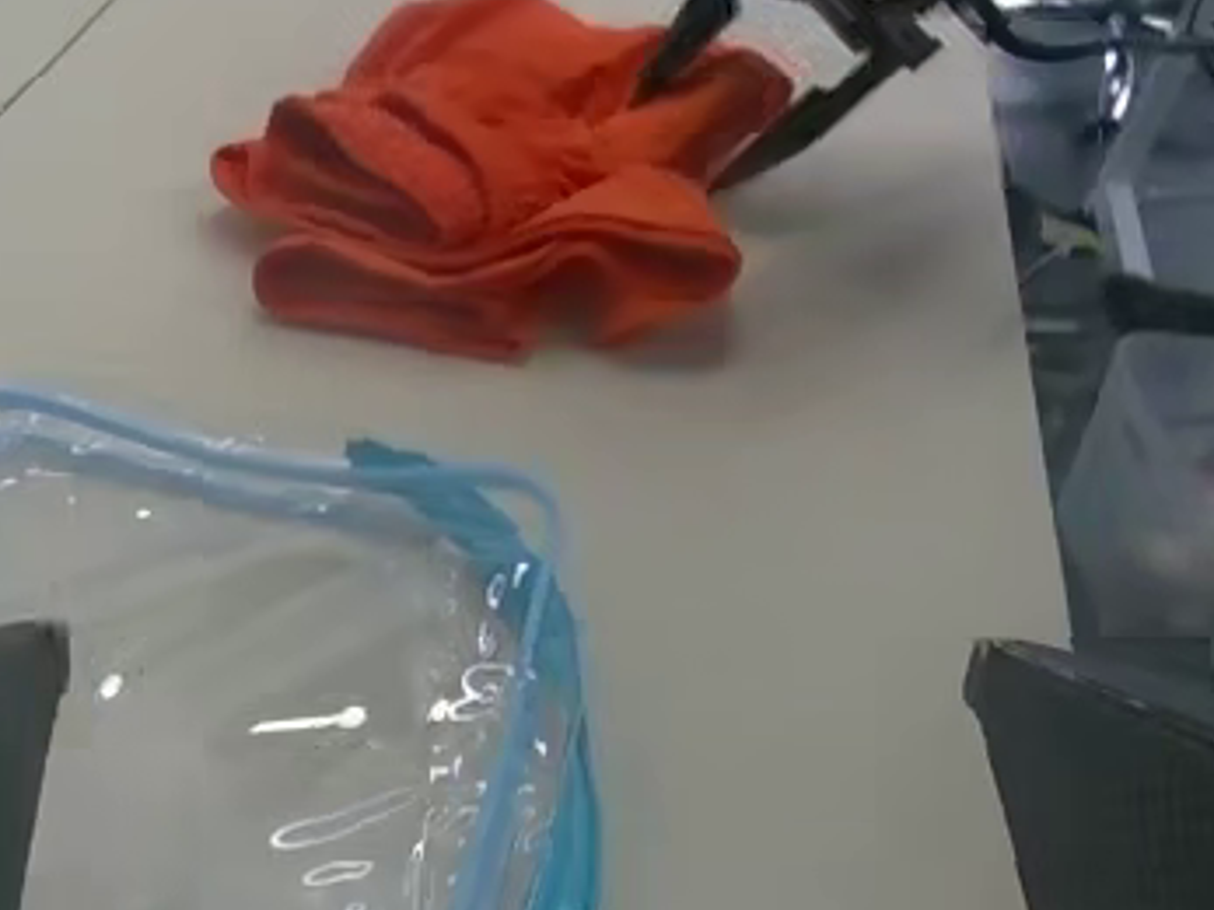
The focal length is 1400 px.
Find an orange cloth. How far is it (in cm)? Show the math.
Position in the image: (477, 194)
Endpoints: (266, 130), (716, 214)
Size in the image = sqrt((716 - 266)**2 + (214 - 130)**2) = 458 px
Real size ~ 15.6 cm
Depth = focal length * real size / size in the image = 1400 * 15.6 / 458 = 47.7 cm
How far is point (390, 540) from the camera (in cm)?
37.1
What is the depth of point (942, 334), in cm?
45.0
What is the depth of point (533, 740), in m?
0.32
